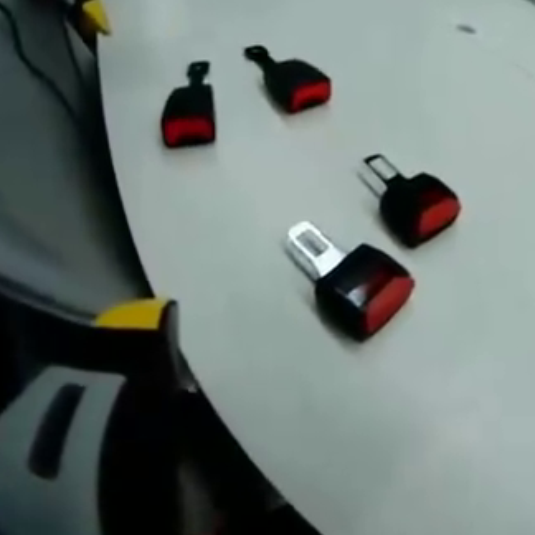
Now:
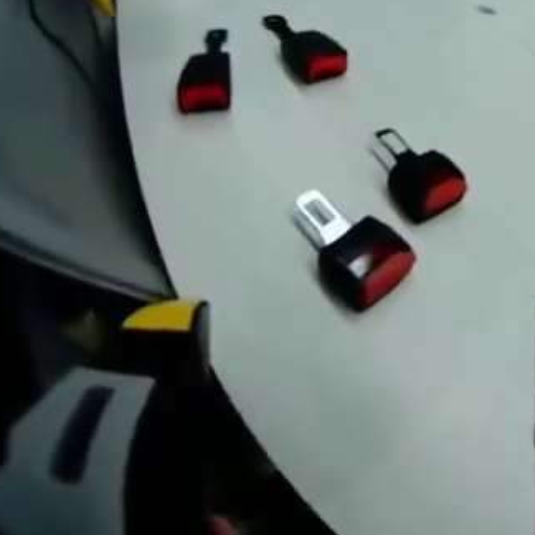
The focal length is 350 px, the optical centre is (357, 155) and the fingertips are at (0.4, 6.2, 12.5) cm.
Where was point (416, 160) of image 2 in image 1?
[407, 184]
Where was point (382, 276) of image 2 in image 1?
[382, 304]
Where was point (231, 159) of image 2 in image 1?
[218, 192]
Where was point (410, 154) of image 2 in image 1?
[400, 178]
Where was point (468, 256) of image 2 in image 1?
[466, 277]
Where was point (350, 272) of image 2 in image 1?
[350, 302]
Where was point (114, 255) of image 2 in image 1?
[102, 292]
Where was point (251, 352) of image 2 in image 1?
[251, 385]
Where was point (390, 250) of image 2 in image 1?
[387, 276]
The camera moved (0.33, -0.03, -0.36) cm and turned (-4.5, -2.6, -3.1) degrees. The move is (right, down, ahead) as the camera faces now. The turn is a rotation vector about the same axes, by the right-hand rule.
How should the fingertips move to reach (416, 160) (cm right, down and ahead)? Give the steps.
In image 1: (407, 184)
Lens distortion: small
With the camera's turn undone = (407, 184) rotated by (4.5, 2.6, 3.1) degrees = (422, 160)
Shift in x = 422 - 416 = 6 px, too small to triangulate
Estimated depth ≈ 26.3 cm
Right of the camera = (x - centre x) × depth / focal length = (416 - 357) × 26.3 / 350 = 4.4 cm
Down from the camera = (y - centre y) × depth / focal length = (160 - 155) × 26.3 / 350 = 0.4 cm
Offset = (right, down, depth) - fingertips = (4.4, 0.4, 26.3) - (0.4, 6.2, 12.5) = (4.0, -5.8, 13.8) cm
Is that point where the fingertips would close? no
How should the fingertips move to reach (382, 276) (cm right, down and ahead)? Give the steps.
In image 1: (382, 304)
Lens distortion: small
With the camera's turn undone = (382, 304) rotated by (4.5, 2.6, 3.1) degrees = (390, 275)
Shift in x = 390 - 382 = 8 px, too small to triangulate
Estimated depth ≈ 19.9 cm
Right of the camera ≈ 1.5 cm
Down from the camera ≈ 7.2 cm
Offset = (right, down, depth) - fingertips = (1.5, 7.2, 19.9) - (0.4, 6.2, 12.5) = (1.1, 1.0, 7.4) cm
Is that point where the fingertips would close? no
